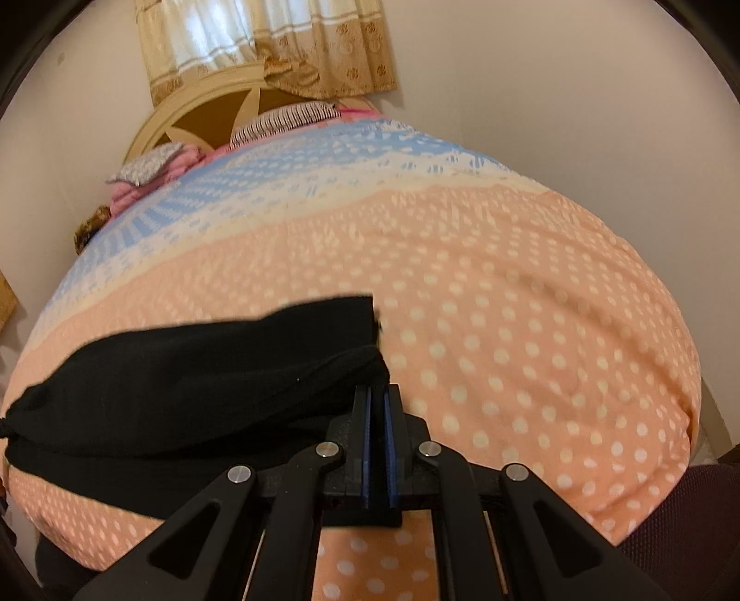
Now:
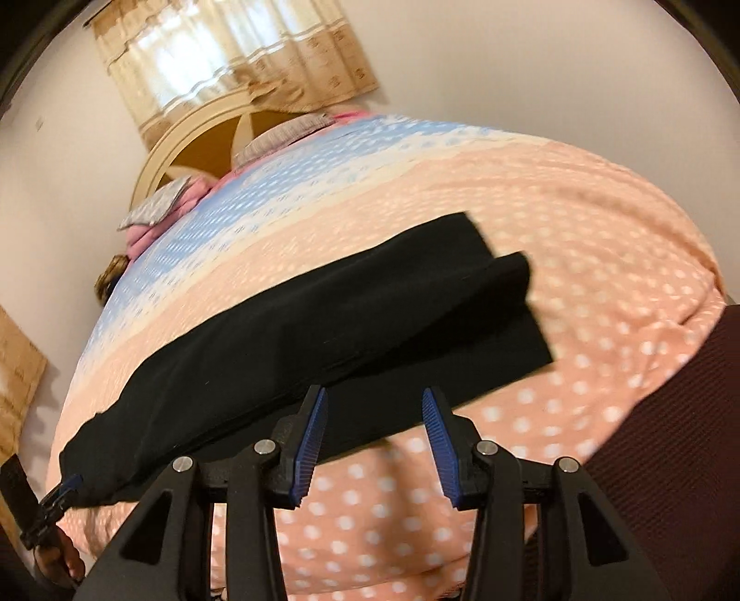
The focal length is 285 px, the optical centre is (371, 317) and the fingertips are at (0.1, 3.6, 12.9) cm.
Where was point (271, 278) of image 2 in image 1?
[173, 311]
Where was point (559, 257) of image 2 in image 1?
[471, 388]
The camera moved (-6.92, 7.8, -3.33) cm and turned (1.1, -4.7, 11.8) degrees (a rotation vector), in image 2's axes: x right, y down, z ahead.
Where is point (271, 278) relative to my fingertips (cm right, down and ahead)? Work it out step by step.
In image 1: (173, 311)
Lens distortion: noticeable, but triangulation still works here
Corrected for the turn = (173, 311) rotated by (-1.1, 4.7, -11.8) degrees = (209, 353)
Parallax in y = 353 - 278 = 75 px
Pixels from centre = 353 - 317 = 36 px
Depth = (focal length · move down - pixels from centre · move ahead) / parallax = (285 · 7.8 - 36 · (-3.33)) / 75 = (2223 - (-119.88)) / 75 = 2342.88 / 75 = 31.2 cm
Right of the camera ≈ -11.6 cm
Down from the camera ≈ -4.4 cm
Offset = (right, down, depth) - fingertips = (-11.6, -4.4, 31.2) - (0.1, 3.6, 12.9) = (-11.7, -8.0, 18.3) cm
Is that point where the fingertips would close? no
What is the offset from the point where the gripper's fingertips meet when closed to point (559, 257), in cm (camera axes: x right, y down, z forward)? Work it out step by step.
In image 1: (471, 388)
Lens distortion: too large to triangulate
Depth ≈ 18.5 cm
Right of the camera ≈ 14.8 cm
Down from the camera ≈ -4.7 cm
Offset = (right, down, depth) - fingertips = (14.8, -4.7, 18.5) - (0.1, 3.6, 12.9) = (14.7, -8.3, 5.6) cm
Is that point where the fingertips would close? no
